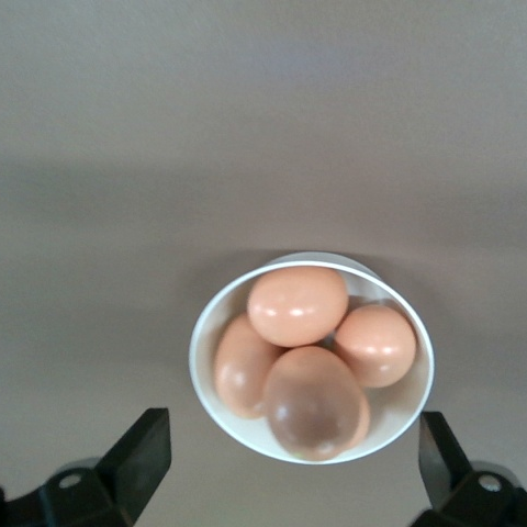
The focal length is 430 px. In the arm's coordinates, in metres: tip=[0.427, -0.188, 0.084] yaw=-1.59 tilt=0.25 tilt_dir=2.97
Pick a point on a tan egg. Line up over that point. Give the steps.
Tan egg: at (298, 304)
Where the gripper would land: (304, 370)
Error right in the image ≈ -0.003 m
Error up in the image ≈ 0.025 m
Image right, in the arm's axes = (cos(yaw), sin(yaw)) = (cos(-1.59), sin(-1.59)) = (-0.019, -1.000)
Image up, in the arm's axes = (-sin(yaw), cos(yaw)) = (1.000, -0.019)
Move = error right * image right + error up * image up = -0.003 * (-0.019, -1.000) + 0.025 * (1.000, -0.019) = (0.025, 0.003) m
Target = tip + move = (0.427, -0.188) + (0.025, 0.003) = (0.452, -0.185) m
Length of the move = sqrt(0.025^2 + 0.003^2) = 0.025 m
Lined up to begin with (within 0.02 m)? 0.025 >= 0.02, so no
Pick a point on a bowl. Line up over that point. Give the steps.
Bowl: at (397, 403)
Where the gripper would land: (304, 370)
Error right in the image ≈ 0.048 m
Error up in the image ≈ -0.039 m
Image right, in the arm's axes = (cos(yaw), sin(yaw)) = (cos(-1.59), sin(-1.59)) = (-0.019, -1.000)
Image up, in the arm's axes = (-sin(yaw), cos(yaw)) = (1.000, -0.019)
Move = error right * image right + error up * image up = 0.048 * (-0.019, -1.000) + (-0.039) * (1.000, -0.019) = (-0.040, -0.047) m
Target = tip + move = (0.427, -0.188) + (-0.040, -0.047) = (0.387, -0.235) m
Length of the move = sqrt((-0.040)^2 + (-0.047)^2) = 0.062 m
Lined up to begin with (within 0.02 m)? 0.062 >= 0.02, so no
